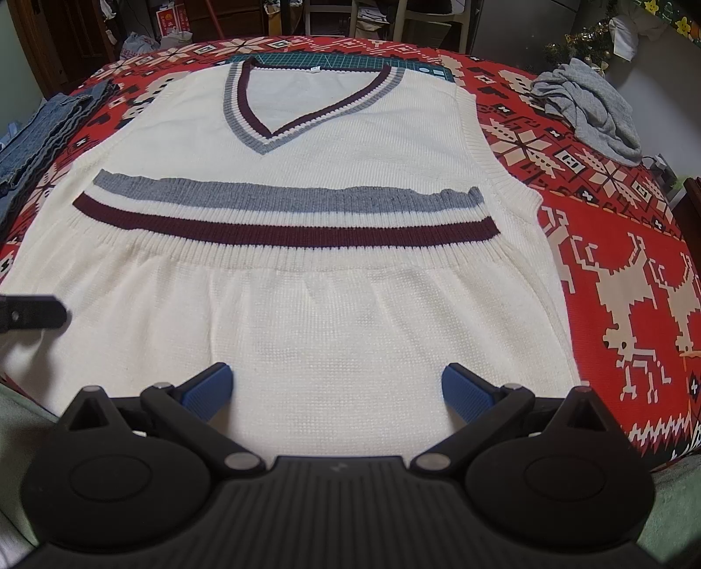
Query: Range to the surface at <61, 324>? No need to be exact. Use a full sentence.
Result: The surface at <61, 324> has a depth from the camera of 15 centimetres.
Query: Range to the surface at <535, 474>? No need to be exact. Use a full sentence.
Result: The surface at <535, 474> has a depth from the camera of 4 centimetres.
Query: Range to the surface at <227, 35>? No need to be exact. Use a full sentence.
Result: The surface at <227, 35> has a depth from the camera of 134 centimetres.
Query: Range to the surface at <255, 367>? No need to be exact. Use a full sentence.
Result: The surface at <255, 367> has a depth from the camera of 15 centimetres.
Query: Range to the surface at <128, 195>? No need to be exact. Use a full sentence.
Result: The surface at <128, 195> has a depth from the camera of 20 centimetres.
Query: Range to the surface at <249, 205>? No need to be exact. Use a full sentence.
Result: The surface at <249, 205> has a depth from the camera of 20 centimetres.
